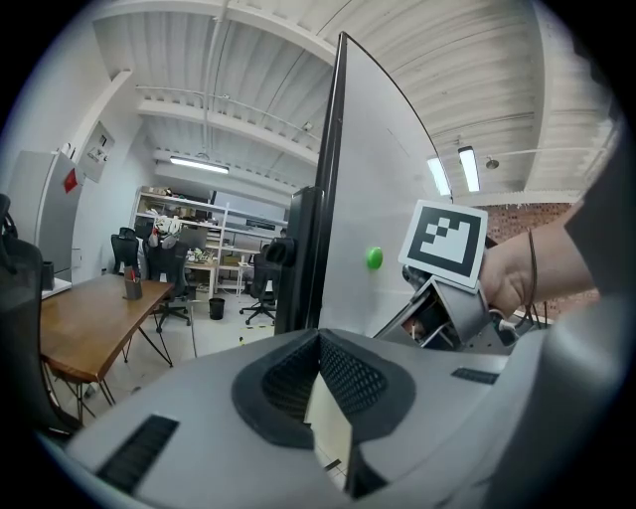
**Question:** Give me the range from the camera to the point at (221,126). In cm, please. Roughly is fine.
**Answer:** The point at (221,126) sits about 175 cm away.

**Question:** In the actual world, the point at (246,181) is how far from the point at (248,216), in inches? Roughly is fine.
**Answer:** My estimate is 41 in.

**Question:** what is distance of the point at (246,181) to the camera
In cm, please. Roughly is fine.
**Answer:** Maybe 395 cm.

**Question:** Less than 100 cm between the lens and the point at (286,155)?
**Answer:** no

